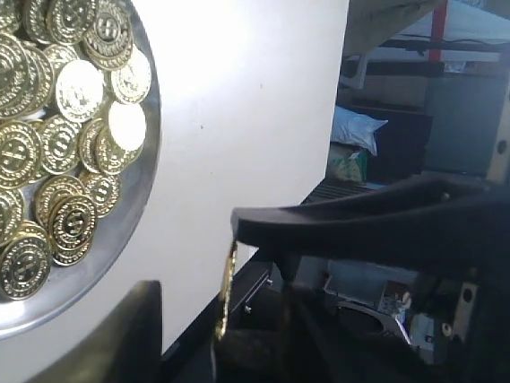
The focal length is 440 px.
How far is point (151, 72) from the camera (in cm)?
29.0
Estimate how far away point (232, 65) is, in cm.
42.7
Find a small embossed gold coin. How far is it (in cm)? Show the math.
Position in the image: (11, 152)
Opposite edges: (11, 121), (11, 188)
Size in the image = 188 - 121 = 67 px
Actual size ~ 3.3 cm
Depth = focal length * actual size / size in the image = 440 * 3.3 / 67 = 21.7 cm
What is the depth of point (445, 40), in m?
1.870
